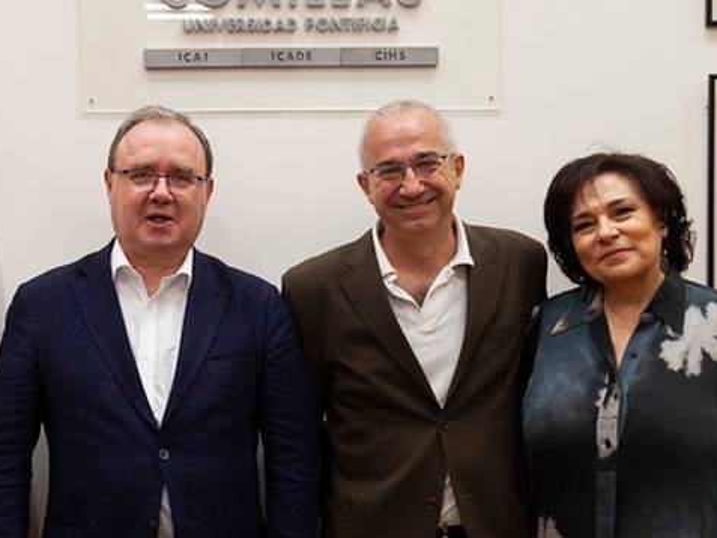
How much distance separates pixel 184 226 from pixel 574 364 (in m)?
0.81

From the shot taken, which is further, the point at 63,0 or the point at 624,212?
the point at 63,0

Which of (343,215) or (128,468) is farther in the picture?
(343,215)

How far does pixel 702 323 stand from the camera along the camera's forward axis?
164cm

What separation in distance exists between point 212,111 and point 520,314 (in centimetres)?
89

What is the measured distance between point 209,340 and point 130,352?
6.3 inches

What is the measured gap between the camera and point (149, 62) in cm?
204

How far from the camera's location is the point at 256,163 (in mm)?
2084

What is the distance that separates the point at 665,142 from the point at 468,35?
0.57m

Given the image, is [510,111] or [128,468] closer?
[128,468]

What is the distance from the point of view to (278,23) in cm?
210

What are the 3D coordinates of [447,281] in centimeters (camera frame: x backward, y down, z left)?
(-180, 3, -18)

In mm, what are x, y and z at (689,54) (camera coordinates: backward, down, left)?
(-2244, -537, -825)

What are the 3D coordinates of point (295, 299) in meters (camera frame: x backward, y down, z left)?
(-1.82, 0.07, 0.14)

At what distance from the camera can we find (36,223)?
2.00 meters

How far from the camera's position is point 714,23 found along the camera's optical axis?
88.2 inches

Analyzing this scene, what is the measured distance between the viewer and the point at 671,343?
5.32 feet

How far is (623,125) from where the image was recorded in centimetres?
222

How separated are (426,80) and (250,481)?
1.09 m

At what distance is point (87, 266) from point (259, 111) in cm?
63

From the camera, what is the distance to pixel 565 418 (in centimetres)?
162
